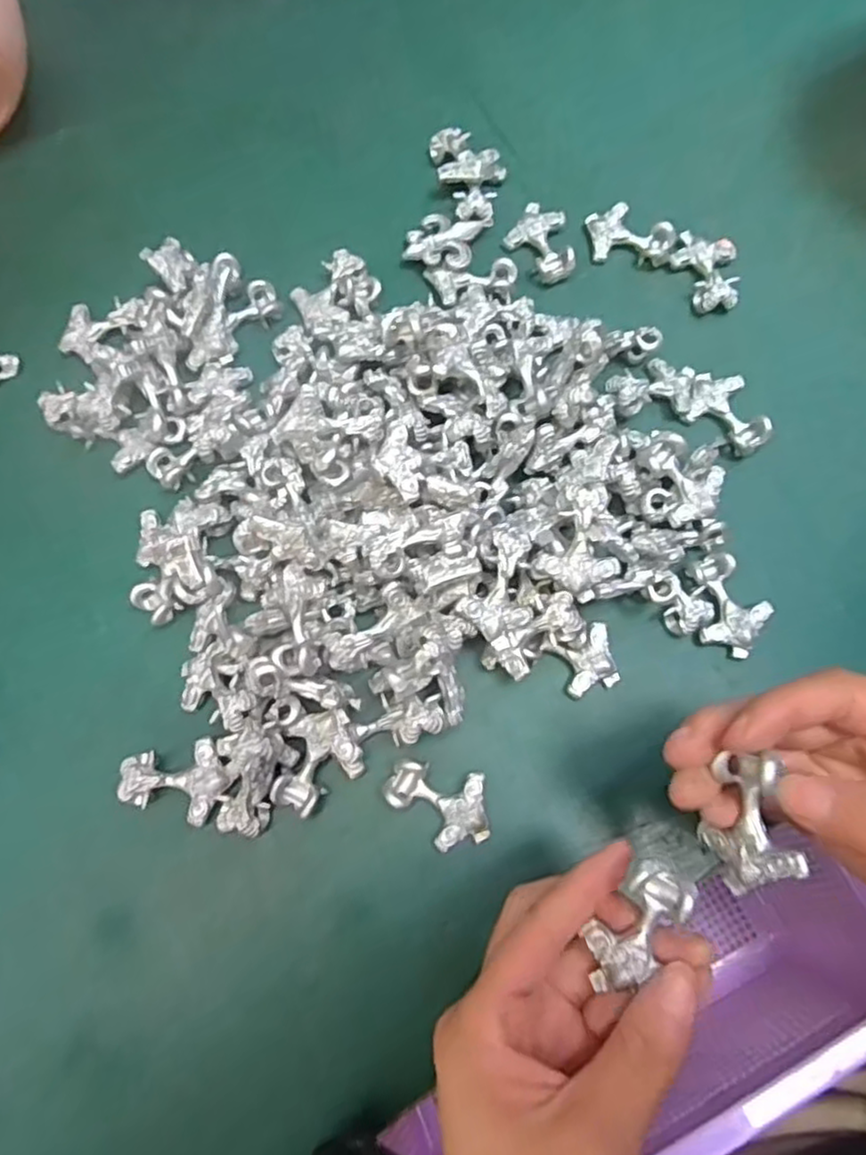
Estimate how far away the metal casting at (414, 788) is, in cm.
26.7
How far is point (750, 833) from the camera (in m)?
0.19
